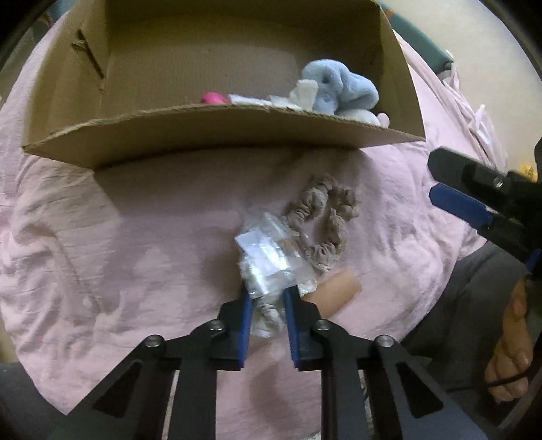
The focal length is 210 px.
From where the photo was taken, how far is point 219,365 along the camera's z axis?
6.3 cm

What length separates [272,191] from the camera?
0.16 m

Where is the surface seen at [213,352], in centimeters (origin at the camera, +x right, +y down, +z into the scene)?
(-2.0, 4.4, 6.5)

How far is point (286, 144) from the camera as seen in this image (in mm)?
173

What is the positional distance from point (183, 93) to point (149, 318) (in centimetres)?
18.1

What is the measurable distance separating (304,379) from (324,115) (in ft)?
0.53

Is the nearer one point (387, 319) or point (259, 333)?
point (259, 333)

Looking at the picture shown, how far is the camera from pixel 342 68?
125 mm

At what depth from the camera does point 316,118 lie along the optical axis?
3.73 inches

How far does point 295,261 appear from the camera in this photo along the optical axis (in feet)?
0.41

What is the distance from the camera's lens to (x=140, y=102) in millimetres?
130

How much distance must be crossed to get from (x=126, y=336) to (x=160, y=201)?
9.8 centimetres

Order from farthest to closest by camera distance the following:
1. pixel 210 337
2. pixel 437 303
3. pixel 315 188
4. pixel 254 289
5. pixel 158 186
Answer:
1. pixel 437 303
2. pixel 315 188
3. pixel 158 186
4. pixel 254 289
5. pixel 210 337

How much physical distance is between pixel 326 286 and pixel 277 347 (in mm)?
57

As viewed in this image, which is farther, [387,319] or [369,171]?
[369,171]

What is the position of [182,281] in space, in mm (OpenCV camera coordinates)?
(-56, 33, 126)

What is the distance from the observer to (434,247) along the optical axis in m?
0.21

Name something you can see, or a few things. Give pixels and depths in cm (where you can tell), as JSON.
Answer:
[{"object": "tan tube", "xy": [339, 291], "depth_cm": 14.5}, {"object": "cardboard box", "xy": [217, 135], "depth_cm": 11.7}, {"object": "clear plastic packet", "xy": [268, 261]}, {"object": "blue plush cloth", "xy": [339, 85], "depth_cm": 12.9}]
